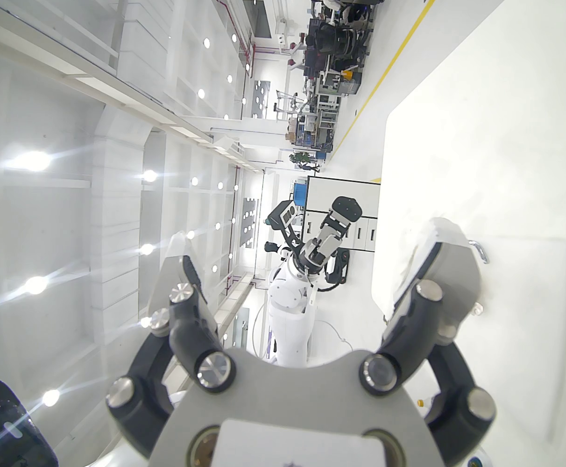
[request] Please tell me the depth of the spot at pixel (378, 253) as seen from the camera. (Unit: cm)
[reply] about 69.7 centimeters
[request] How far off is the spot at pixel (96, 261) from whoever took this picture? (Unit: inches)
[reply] about 132.6 inches
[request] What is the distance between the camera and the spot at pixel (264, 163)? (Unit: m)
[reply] about 7.135 meters
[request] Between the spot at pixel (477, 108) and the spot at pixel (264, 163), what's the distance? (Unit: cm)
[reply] about 718.4 centimeters
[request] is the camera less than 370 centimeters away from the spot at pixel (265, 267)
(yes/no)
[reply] no
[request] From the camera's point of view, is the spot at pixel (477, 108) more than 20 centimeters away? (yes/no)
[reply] yes
